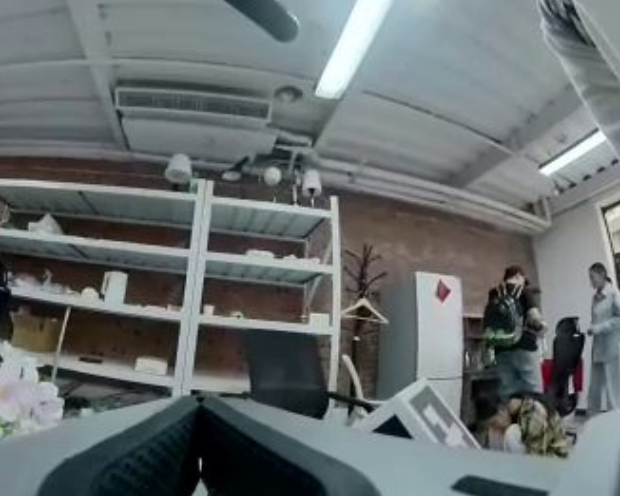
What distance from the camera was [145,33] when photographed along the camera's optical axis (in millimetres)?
1653

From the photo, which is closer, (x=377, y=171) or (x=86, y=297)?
(x=86, y=297)

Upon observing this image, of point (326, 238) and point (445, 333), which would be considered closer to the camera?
point (445, 333)

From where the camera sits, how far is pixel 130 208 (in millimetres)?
2105

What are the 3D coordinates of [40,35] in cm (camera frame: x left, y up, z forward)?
(192.7, 182.1, 129.8)

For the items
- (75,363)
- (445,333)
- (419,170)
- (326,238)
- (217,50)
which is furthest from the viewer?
(419,170)

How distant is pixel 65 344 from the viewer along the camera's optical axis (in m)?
1.80

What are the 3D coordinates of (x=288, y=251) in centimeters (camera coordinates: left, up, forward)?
(20.8, -3.7, 286.2)

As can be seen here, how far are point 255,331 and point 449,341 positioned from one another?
1798mm

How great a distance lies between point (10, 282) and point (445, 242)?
4.67m

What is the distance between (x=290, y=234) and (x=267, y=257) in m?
0.76

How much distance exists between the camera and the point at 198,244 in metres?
1.89

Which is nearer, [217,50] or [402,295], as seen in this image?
[217,50]

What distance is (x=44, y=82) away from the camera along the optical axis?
1.72 metres

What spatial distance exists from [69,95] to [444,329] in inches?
163.09

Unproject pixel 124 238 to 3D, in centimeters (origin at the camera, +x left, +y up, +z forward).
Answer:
(170.8, 10.5, 229.7)

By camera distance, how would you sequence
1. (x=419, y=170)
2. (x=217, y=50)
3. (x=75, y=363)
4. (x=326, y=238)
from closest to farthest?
(x=75, y=363)
(x=217, y=50)
(x=326, y=238)
(x=419, y=170)

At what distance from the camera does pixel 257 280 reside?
8.608 feet

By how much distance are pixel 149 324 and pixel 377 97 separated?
290.5 centimetres

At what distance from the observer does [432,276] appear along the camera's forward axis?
2661 mm

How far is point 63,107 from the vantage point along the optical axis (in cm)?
206.8

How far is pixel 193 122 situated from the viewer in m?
2.29

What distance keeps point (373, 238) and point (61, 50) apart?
3.58 m
